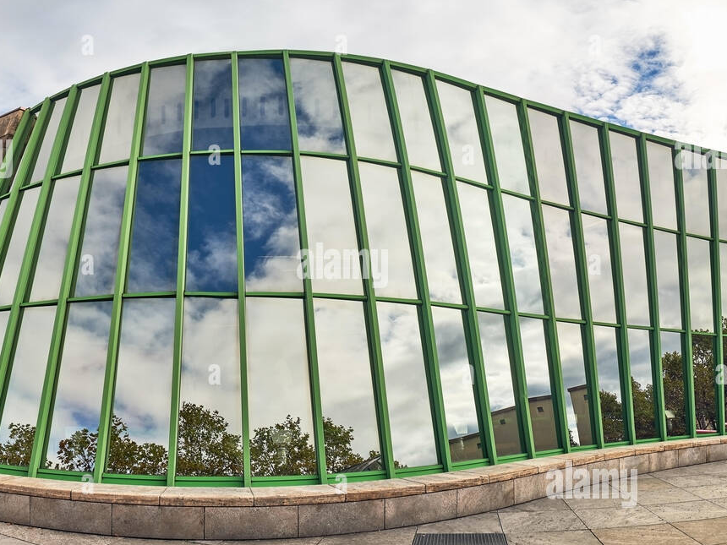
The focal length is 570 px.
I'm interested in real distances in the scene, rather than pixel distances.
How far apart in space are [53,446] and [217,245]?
155 inches

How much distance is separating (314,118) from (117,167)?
348 cm

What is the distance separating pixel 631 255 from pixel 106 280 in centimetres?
1096

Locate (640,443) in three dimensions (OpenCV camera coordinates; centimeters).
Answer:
(596, 369, 1243)

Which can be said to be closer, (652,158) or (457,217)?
(457,217)

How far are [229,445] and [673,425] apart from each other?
10.4 meters

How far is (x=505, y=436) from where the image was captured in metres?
10.3

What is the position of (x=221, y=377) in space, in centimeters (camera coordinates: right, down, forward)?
(-214, 158, 851)

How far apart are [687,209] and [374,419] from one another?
10124 mm

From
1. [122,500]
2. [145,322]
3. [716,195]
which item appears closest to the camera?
[122,500]

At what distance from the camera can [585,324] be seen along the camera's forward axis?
39.4 feet

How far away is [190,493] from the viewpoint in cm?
746

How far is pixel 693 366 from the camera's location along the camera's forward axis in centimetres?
1373

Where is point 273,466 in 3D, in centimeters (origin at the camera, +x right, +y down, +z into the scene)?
(-133, 287, 829)

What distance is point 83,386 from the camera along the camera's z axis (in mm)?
8632

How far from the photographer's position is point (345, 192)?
32.2 feet

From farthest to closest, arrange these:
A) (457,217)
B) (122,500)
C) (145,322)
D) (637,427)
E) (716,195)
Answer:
(716,195)
(637,427)
(457,217)
(145,322)
(122,500)

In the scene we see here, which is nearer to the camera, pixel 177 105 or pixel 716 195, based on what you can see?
pixel 177 105

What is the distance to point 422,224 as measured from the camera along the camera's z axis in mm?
10267

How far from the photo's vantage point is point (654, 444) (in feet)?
41.0

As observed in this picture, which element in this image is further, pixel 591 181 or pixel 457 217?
pixel 591 181

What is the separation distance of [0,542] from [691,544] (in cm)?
874

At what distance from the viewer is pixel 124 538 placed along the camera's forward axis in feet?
23.7
